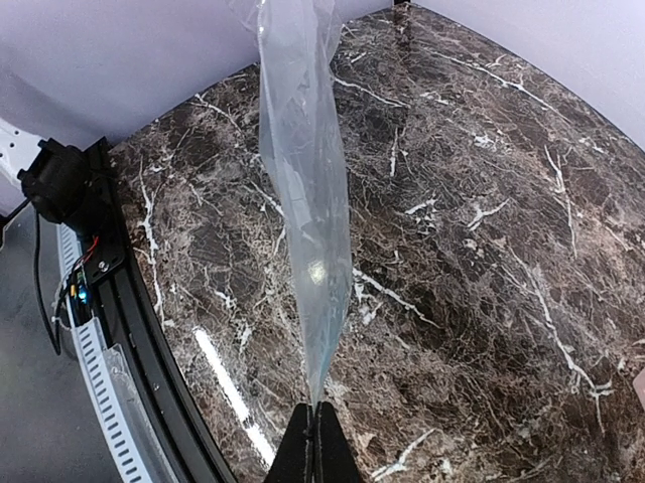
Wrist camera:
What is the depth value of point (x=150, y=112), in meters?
It's 0.554 m away.

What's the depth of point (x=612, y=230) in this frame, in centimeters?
About 31.5 cm from the camera.

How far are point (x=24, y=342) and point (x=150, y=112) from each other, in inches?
17.6 in or so.

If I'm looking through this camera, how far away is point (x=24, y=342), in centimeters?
Depth: 36.9 cm.

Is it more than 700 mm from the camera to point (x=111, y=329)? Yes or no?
No

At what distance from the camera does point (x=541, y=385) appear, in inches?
Maybe 10.3 in.

